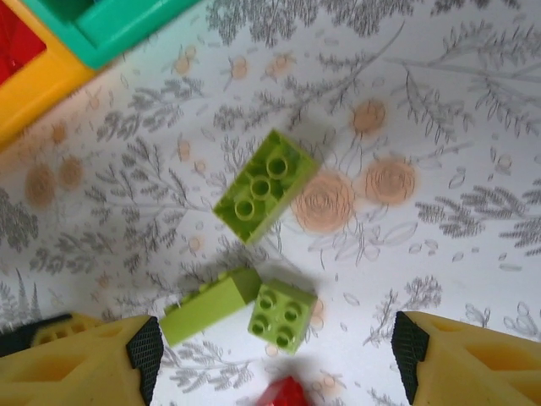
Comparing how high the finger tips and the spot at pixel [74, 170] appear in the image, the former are lower.
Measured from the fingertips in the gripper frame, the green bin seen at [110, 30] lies 10.7 centimetres left, 8.4 centimetres up and 17.4 centimetres forward.
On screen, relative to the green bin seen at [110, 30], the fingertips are lower.
